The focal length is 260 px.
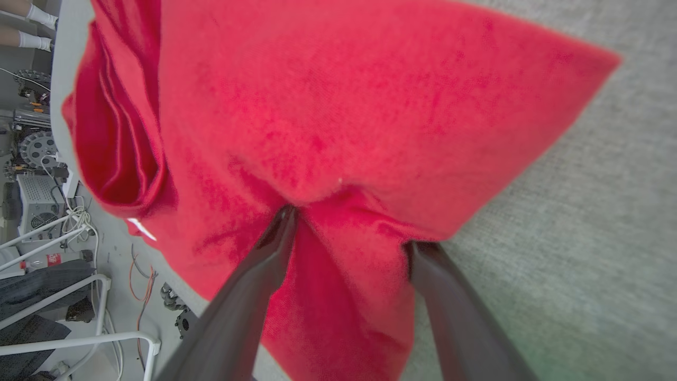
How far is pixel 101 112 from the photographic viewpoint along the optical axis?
16.8cm

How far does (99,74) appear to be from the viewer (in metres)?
0.168

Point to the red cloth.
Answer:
(339,106)

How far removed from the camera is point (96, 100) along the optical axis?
0.169 meters

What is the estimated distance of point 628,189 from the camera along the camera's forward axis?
2.25 inches
